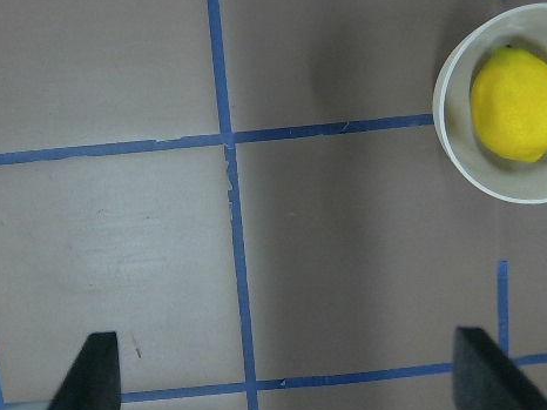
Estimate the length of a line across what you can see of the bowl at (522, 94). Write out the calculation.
Physical size ~ 14.8 cm
Opposite edges: (522, 6), (522, 202)
Apparent size = 202 - 6 = 196 px
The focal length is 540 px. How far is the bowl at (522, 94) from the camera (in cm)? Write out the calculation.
Distance from the camera = focal length * physical size / apparent size = 540 * 14.8 / 196 = 40.8 cm
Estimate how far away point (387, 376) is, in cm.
51.6
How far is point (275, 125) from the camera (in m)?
0.476
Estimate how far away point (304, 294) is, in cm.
50.2
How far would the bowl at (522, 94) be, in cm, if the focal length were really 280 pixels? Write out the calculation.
Distance from the camera = focal length * physical size / apparent size = 280 * 14.8 / 196 = 21.1 cm
